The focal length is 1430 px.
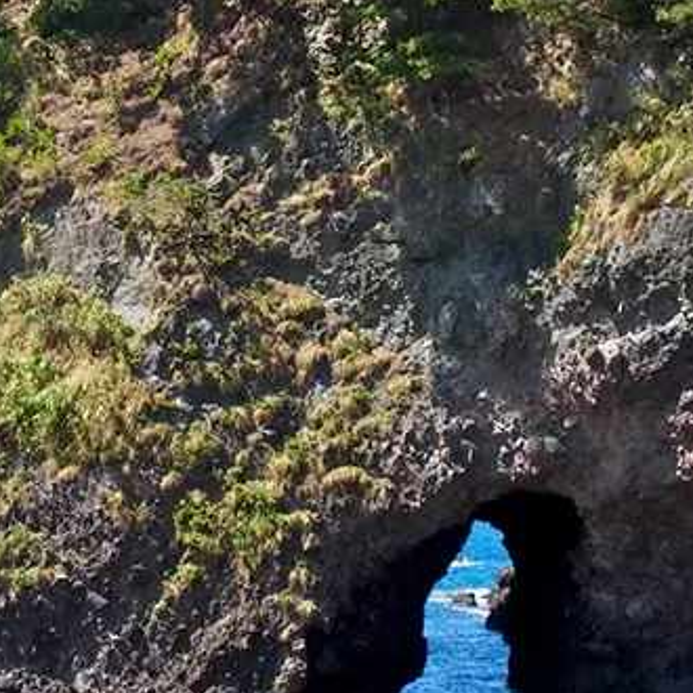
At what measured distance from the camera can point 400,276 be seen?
3046 cm

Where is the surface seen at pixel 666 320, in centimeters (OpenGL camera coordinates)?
(604, 50, -2699)

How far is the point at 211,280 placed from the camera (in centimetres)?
3090

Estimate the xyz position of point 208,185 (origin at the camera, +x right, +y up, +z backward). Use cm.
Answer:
(-314, 367, -3255)

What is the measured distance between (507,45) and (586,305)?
6.76 meters

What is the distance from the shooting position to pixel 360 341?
98.7 ft

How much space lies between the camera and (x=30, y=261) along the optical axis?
33.0m

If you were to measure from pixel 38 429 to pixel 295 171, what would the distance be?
8.11 metres

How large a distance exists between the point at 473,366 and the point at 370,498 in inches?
134

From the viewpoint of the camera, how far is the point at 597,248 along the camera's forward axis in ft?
92.4

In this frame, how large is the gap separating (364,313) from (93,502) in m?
6.82

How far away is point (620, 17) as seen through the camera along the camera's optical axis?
2958 centimetres

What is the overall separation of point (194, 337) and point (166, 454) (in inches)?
108

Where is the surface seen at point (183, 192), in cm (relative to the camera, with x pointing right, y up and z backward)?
(-365, 347, -3204)

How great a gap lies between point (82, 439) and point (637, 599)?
1161 centimetres

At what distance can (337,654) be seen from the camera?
28.3m

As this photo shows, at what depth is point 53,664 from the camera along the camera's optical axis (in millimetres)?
28207

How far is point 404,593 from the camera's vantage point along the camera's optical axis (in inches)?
1172
